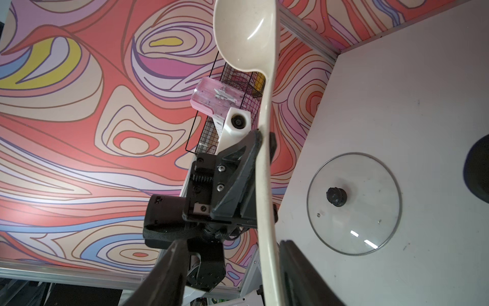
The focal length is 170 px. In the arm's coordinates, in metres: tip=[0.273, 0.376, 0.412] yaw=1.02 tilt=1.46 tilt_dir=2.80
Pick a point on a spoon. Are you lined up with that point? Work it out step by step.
Spoon: pixel (245, 19)
Going straight down, the gripper lands at: (266, 257)
Error right in the picture ≈ 0.076 m (measured parallel to the ground, though from here the point appears left of the landing spot)
Error up in the picture ≈ 0.185 m
Picture right, in the arm's axes = (cos(yaw), sin(yaw)) = (cos(1.02), sin(1.02)) = (0.523, 0.852)
Picture up, in the arm's axes = (-sin(yaw), cos(yaw)) = (-0.852, 0.523)
Move = error right × picture right + error up × picture up = 0.076 × (0.523, 0.852) + 0.185 × (-0.852, 0.523) = (-0.118, 0.162) m
Target = tip + move = (0.273, 0.376) + (-0.118, 0.162) = (0.155, 0.538) m
Length of the move = √((-0.118)² + 0.162²) = 0.200 m
Lined up (within 0.02 m)? 0.200 ≥ 0.02, so no
